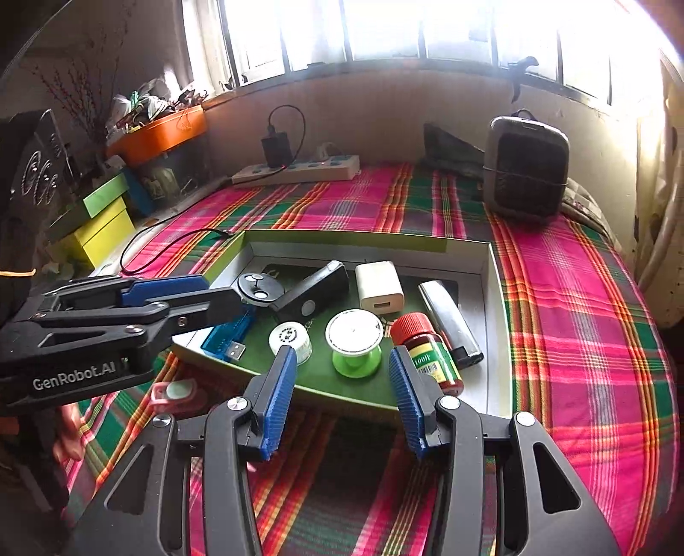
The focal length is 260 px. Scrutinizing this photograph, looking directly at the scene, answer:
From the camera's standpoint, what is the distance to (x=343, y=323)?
0.522 ft

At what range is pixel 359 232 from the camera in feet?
0.744

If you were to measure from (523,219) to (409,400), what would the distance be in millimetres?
321

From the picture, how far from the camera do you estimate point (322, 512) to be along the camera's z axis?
105 millimetres

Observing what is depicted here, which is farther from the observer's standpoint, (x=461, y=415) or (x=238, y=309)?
(x=238, y=309)

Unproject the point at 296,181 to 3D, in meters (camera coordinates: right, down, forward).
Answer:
(-0.081, -0.193, 0.452)

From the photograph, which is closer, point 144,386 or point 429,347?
point 429,347

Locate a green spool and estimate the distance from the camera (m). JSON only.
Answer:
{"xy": [355, 338], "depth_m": 0.150}

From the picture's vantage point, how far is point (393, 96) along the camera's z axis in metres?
0.389

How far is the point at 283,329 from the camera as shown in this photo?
7.02 inches

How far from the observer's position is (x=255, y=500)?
0.111 metres

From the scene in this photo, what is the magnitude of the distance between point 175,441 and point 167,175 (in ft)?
2.038

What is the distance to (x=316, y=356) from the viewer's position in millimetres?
181

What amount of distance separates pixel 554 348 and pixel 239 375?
22.9cm

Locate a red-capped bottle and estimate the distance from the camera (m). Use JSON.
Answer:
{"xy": [428, 353], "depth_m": 0.136}

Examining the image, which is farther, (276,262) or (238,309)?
(276,262)

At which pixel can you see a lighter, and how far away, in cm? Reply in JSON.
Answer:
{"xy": [449, 319], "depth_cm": 17.4}

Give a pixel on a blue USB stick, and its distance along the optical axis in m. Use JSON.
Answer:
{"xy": [229, 332], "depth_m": 0.188}

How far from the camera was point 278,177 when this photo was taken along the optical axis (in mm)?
456

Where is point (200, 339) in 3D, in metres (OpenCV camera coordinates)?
(-0.121, 0.045, 0.202)

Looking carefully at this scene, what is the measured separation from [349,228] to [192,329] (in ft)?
0.756
